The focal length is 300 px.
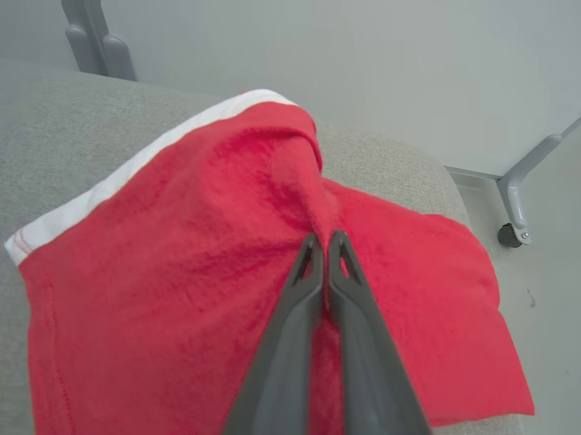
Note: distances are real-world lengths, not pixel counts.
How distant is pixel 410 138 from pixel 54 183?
0.675m

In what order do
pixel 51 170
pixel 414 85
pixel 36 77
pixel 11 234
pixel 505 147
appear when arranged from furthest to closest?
pixel 505 147 > pixel 414 85 > pixel 36 77 > pixel 51 170 > pixel 11 234

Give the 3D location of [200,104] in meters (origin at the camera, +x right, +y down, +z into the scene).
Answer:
(-0.092, -0.117, 0.315)

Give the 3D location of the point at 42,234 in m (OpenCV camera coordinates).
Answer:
(-0.143, 0.010, 0.179)

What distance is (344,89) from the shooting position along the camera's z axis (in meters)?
0.601

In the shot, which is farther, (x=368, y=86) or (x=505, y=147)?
(x=505, y=147)

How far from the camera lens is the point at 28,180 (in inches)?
8.75

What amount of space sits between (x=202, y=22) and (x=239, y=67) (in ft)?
0.312

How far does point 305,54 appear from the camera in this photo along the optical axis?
1.785 ft

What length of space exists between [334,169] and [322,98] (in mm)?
381

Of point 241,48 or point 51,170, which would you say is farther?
point 241,48

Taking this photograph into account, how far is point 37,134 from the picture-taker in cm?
24.7

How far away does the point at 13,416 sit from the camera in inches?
6.00

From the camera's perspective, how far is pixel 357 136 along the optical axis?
13.40 inches

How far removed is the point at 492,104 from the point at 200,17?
60.3cm

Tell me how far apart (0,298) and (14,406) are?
0.203ft

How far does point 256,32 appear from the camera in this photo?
519 millimetres

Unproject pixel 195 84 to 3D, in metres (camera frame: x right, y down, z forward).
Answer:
(-0.188, -0.266, 0.610)

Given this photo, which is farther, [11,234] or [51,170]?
[51,170]

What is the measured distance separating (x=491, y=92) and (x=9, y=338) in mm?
777

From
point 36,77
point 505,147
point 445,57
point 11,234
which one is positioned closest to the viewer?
point 11,234

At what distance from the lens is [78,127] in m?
0.260

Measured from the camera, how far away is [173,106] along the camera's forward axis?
0.999 feet
